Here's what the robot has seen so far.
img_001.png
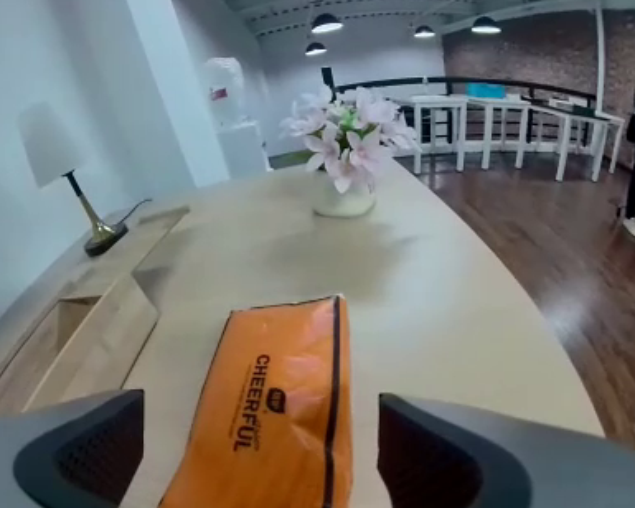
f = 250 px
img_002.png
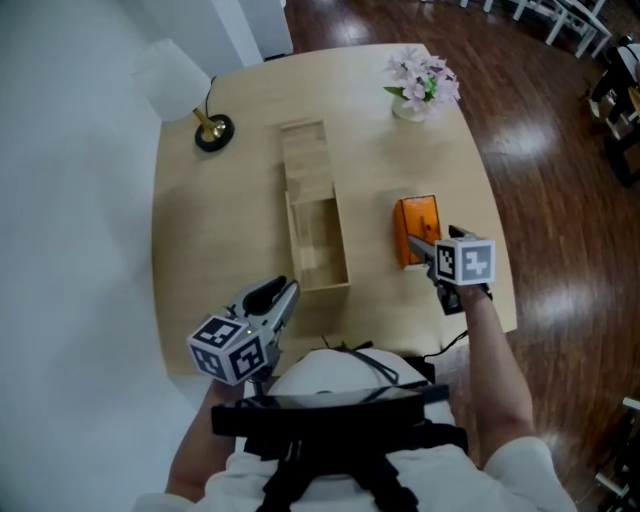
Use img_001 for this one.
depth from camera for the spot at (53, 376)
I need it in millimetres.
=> Roughly 113 millimetres.
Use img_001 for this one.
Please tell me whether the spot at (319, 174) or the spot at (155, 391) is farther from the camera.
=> The spot at (319, 174).
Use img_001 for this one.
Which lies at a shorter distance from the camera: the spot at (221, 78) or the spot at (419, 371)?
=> The spot at (419, 371).
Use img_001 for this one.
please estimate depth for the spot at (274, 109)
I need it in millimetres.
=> Roughly 4859 millimetres.
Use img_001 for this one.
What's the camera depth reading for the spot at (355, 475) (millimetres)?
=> Roughly 135 millimetres.
